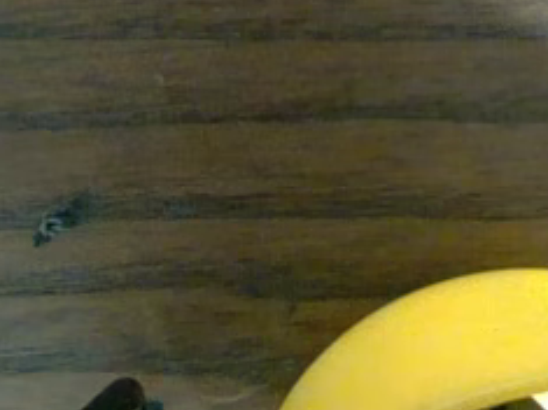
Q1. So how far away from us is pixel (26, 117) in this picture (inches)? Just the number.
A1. 3.8

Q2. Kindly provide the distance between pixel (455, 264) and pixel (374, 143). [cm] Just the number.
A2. 2.0

